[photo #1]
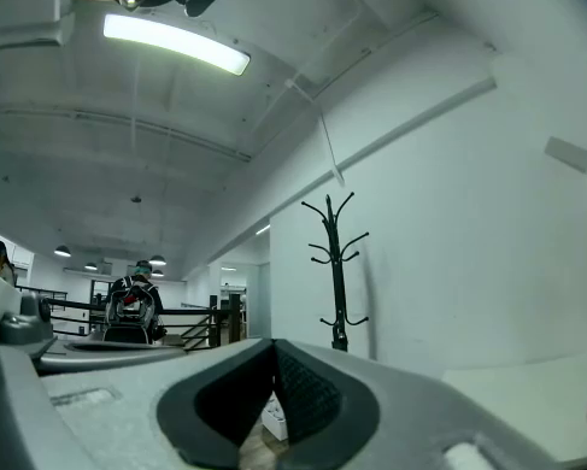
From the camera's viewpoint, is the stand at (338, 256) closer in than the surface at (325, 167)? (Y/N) Y
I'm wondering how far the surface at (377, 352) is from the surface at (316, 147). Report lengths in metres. 1.78 m
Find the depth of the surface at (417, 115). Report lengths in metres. Maybe 0.97 m.
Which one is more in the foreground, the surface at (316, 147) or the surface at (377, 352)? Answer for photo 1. The surface at (377, 352) is in front.
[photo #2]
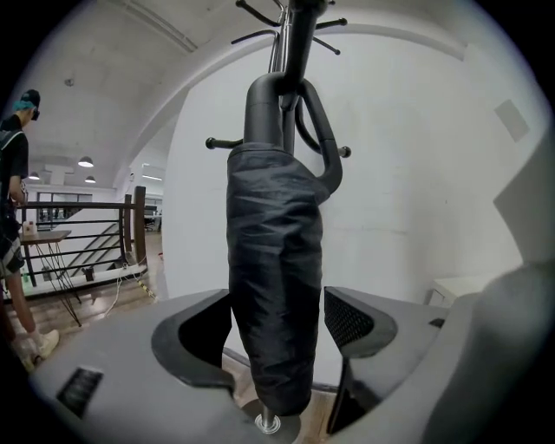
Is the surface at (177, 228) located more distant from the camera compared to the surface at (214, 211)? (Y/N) Y
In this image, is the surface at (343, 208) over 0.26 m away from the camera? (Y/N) Y
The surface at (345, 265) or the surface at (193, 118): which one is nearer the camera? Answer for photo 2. Pretty sure it's the surface at (345, 265).
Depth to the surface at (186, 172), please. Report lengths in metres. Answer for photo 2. Its depth is about 0.70 m.
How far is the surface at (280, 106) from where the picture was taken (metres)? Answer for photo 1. 2.14 m, roughly.
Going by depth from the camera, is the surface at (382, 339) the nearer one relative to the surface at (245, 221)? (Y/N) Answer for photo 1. Y
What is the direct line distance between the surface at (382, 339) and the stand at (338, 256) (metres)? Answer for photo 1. Estimated: 0.59 m.
